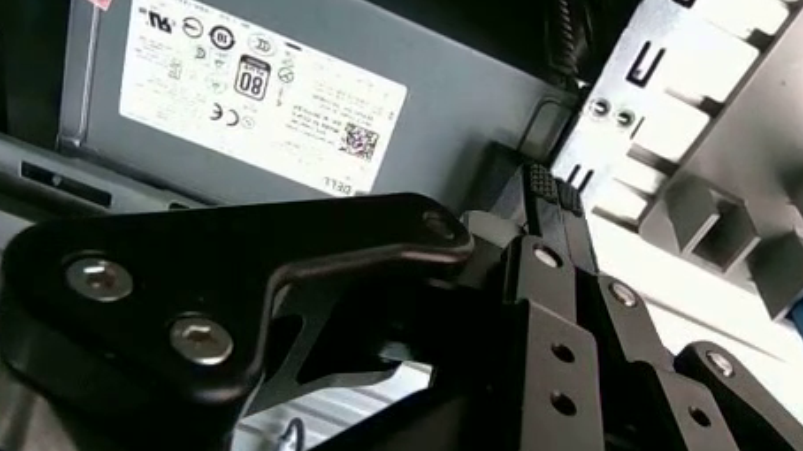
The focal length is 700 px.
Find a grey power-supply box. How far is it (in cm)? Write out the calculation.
Location: (285, 36)
Edges: (69, 16), (543, 57)
Apparent size = √((543 − 69)² + (57 − 16)²) = 476 px
Actual size ≈ 13.3 cm
Depth = focal length × actual size ÷ apparent size = 700 × 13.3 ÷ 476 = 19.6 cm
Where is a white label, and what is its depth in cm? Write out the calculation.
Location: (214, 80)
Edges: (127, 45), (386, 146)
Apparent size = √((386 − 127)² + (146 − 45)²) = 278 px
Actual size ≈ 7.7 cm
Depth = focal length × actual size ÷ apparent size = 700 × 7.7 ÷ 278 = 19.4 cm
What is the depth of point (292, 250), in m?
0.09
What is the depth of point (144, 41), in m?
0.19
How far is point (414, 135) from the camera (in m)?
0.21
